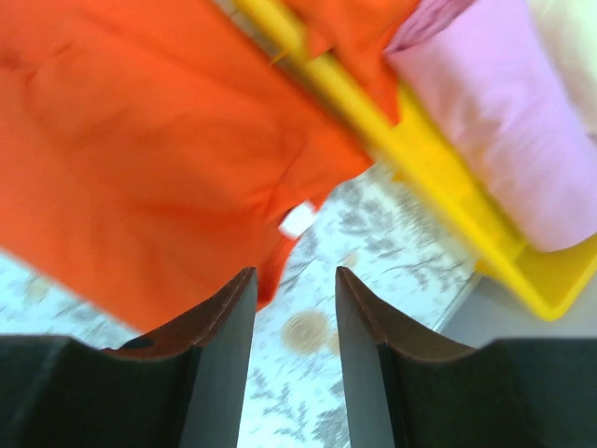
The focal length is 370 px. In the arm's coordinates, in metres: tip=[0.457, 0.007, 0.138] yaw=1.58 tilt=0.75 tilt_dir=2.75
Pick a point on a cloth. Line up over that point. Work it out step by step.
Cloth: at (496, 102)
Spot straight below the gripper: (240, 225)
Error right in the image ≈ 0.166 m
Error up in the image ≈ 0.084 m
Image right, in the arm's axes = (cos(yaw), sin(yaw)) = (cos(1.58), sin(1.58)) = (-0.009, 1.000)
Image up, in the arm's axes = (-sin(yaw), cos(yaw)) = (-1.000, -0.009)
Move = error right × image right + error up × image up = 0.166 × (-0.009, 1.000) + 0.084 × (-1.000, -0.009) = (-0.085, 0.165) m
Goal = tip + move = (0.457, 0.007) + (-0.085, 0.165) = (0.372, 0.172) m
Length of the move = √((-0.085)² + 0.165²) = 0.186 m
Lined up before moving (within 0.02 m)? 0.186 ≥ 0.02, so no
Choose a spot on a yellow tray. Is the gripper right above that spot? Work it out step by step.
Yellow tray: at (548, 280)
Spot straight below the gripper: (240, 225)
Error right in the image ≈ 0.269 m
Error up in the image ≈ -0.061 m
Image right, in the arm's axes = (cos(yaw), sin(yaw)) = (cos(1.58), sin(1.58)) = (-0.009, 1.000)
Image up, in the arm's axes = (-sin(yaw), cos(yaw)) = (-1.000, -0.009)
Move = error right × image right + error up × image up = 0.269 × (-0.009, 1.000) + (-0.061) × (-1.000, -0.009) = (0.059, 0.270) m
Goal = tip + move = (0.457, 0.007) + (0.059, 0.270) = (0.516, 0.277) m
Length of the move = √(0.059² + 0.270²) = 0.276 m
Lined up (within 0.02 m)? 0.276 ≥ 0.02, so no
